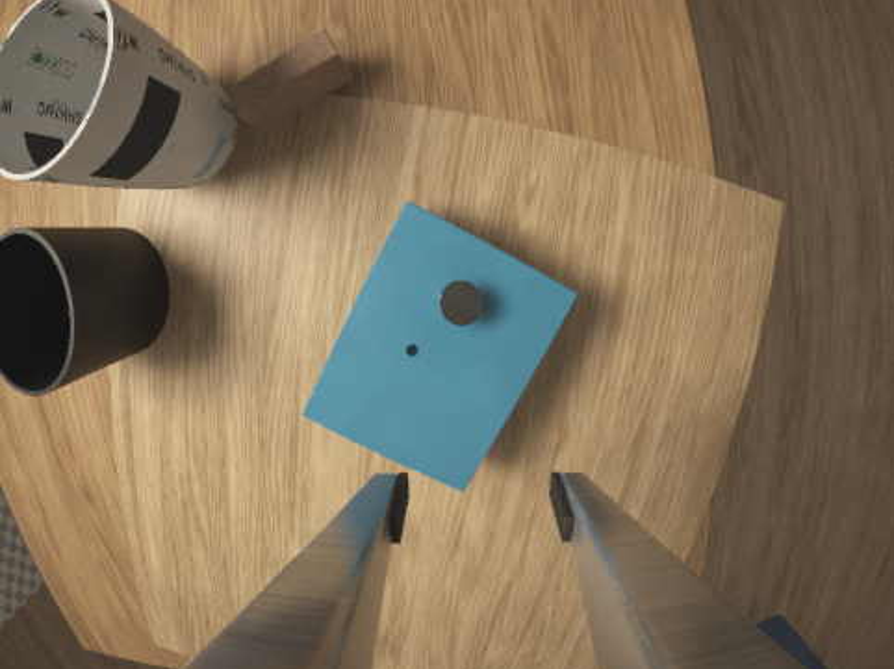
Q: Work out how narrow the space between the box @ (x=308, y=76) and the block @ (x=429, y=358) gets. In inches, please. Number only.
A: 3
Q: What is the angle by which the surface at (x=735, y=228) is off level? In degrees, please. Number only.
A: 0
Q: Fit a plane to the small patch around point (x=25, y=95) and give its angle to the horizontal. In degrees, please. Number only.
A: 89
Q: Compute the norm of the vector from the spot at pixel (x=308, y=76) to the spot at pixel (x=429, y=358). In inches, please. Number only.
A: 5
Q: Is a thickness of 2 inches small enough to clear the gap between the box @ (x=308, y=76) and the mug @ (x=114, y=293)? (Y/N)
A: Y.
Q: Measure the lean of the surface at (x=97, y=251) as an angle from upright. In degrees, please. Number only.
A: 0
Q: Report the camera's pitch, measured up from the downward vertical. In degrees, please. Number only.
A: 11
